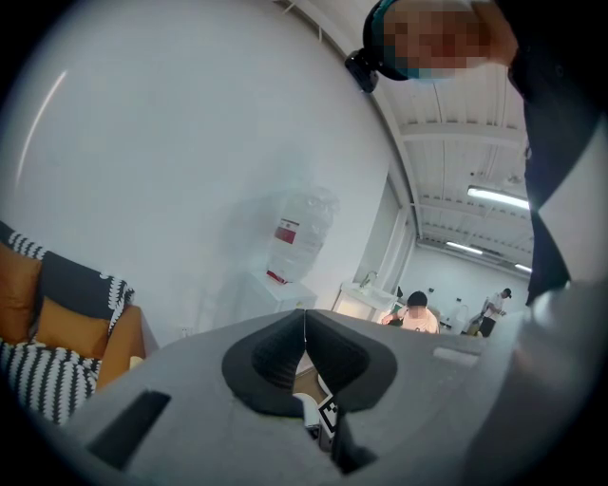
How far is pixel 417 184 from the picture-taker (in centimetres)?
242.1

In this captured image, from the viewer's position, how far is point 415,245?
4857 millimetres

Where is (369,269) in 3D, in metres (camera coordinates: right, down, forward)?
(1.124, 0.496, 2.357)

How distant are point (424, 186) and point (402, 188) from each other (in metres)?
0.658

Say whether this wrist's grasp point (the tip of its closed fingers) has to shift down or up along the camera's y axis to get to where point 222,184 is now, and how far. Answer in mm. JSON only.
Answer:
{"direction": "up", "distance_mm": 311}

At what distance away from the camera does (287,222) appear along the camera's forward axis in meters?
0.674

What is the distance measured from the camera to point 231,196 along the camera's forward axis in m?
0.623

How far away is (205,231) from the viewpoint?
58.5cm

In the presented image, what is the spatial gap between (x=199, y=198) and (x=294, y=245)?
480 mm

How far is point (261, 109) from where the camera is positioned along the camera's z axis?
1.890ft

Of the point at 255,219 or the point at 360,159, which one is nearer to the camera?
the point at 255,219

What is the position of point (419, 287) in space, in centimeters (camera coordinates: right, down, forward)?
(431.8, 175.1, 442.5)

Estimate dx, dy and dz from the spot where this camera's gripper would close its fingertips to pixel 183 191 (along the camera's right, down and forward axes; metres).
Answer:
(-0.518, -0.263, 0.374)

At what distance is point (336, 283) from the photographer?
140.8cm

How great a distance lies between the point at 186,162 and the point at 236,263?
0.533 m

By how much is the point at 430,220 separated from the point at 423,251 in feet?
5.608

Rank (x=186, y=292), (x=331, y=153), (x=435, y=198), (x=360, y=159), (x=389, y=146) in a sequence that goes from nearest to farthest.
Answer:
(x=186, y=292) < (x=331, y=153) < (x=360, y=159) < (x=389, y=146) < (x=435, y=198)

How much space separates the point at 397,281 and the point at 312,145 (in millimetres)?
4450

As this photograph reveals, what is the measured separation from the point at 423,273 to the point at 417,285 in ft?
1.580

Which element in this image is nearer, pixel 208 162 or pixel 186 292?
pixel 208 162

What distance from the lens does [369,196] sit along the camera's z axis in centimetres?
144.3

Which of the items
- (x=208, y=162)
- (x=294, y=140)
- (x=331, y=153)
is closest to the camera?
(x=208, y=162)

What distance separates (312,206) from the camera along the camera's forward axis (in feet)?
2.222

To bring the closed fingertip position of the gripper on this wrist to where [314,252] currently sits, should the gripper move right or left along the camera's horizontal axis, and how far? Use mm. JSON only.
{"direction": "right", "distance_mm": 43}

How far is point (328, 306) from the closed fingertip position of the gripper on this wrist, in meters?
1.480

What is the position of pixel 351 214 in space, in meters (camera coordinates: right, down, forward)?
(0.441, -0.241, 1.289)
